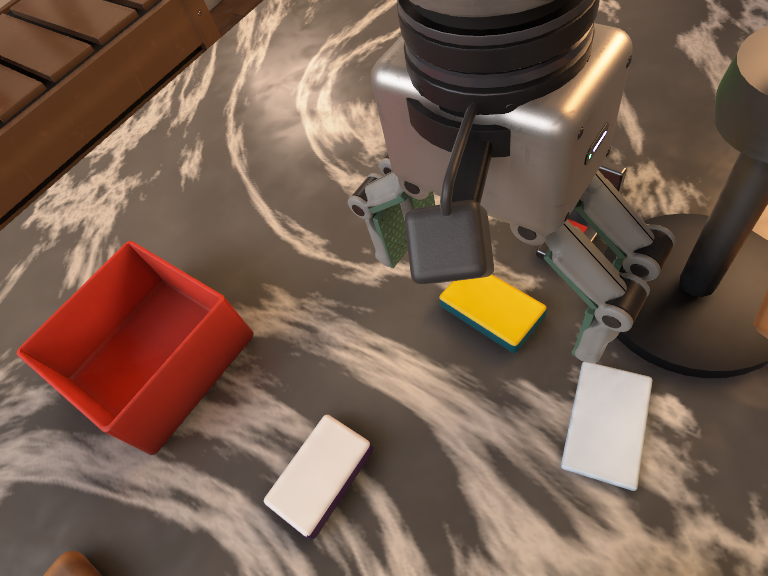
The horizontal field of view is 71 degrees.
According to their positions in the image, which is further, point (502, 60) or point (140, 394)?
point (140, 394)

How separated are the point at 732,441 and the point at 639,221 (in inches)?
5.41

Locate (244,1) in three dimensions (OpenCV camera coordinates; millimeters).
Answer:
(-601, -1235, 2329)

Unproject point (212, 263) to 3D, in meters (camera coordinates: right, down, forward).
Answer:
(-0.132, -0.019, 0.416)

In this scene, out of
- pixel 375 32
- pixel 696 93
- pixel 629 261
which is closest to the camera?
pixel 629 261

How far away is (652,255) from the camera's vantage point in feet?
0.776

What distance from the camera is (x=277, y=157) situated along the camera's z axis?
467mm

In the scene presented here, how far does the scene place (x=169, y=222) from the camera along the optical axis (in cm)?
44.9

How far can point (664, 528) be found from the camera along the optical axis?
26.7cm

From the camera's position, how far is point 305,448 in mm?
310

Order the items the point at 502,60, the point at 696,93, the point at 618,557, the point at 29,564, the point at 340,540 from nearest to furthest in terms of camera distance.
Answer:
1. the point at 502,60
2. the point at 618,557
3. the point at 340,540
4. the point at 29,564
5. the point at 696,93

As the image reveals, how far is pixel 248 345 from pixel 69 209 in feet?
0.804

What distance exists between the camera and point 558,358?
0.323m

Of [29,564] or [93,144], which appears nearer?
[29,564]

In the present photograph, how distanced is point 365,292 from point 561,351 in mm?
134

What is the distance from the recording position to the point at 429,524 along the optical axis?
0.945ft

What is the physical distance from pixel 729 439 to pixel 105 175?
52.2 cm

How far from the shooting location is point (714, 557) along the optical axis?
257 millimetres

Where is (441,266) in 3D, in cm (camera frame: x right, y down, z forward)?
(1.8, -0.7, 16.5)

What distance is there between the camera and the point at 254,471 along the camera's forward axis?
32.2 centimetres

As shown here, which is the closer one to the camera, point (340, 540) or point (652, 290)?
point (340, 540)

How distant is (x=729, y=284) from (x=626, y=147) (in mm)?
135

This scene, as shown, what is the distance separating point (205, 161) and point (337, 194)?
0.455 ft
